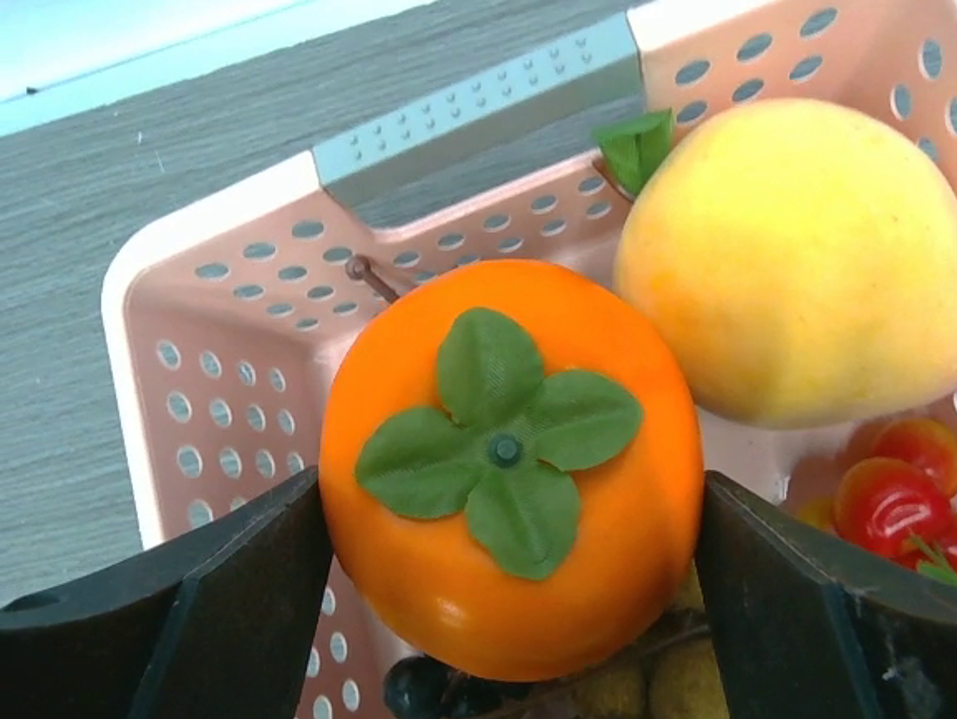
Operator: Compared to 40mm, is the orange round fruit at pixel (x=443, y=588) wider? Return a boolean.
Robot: True
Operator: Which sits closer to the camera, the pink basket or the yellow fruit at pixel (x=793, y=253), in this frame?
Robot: yellow fruit
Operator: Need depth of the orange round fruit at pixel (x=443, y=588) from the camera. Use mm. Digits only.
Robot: 113
